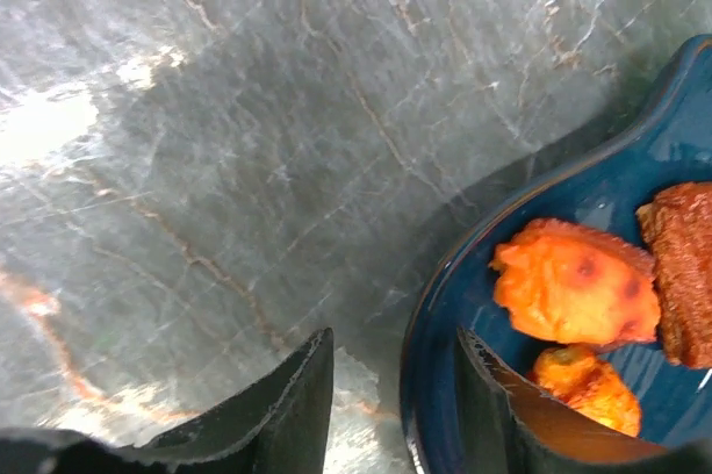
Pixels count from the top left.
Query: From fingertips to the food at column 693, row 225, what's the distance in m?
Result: about 0.107 m
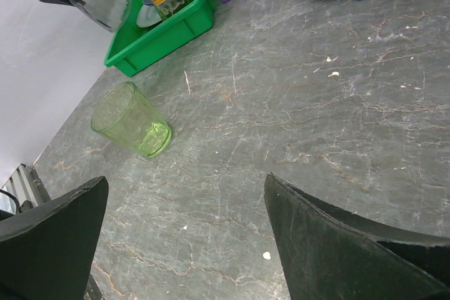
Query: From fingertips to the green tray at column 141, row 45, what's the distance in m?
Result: about 0.434 m
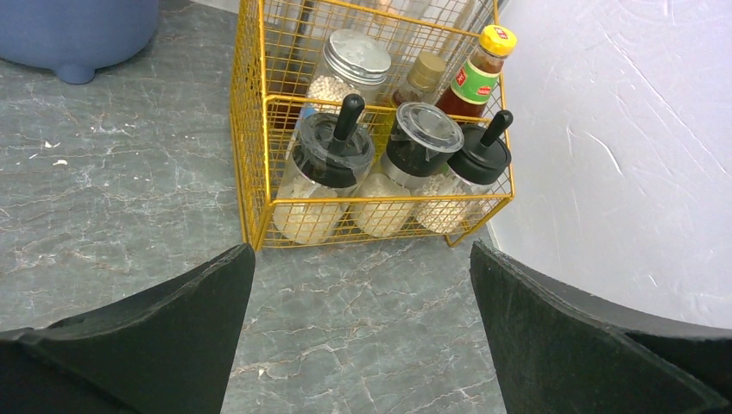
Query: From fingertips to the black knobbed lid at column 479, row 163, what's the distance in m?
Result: about 0.234 m
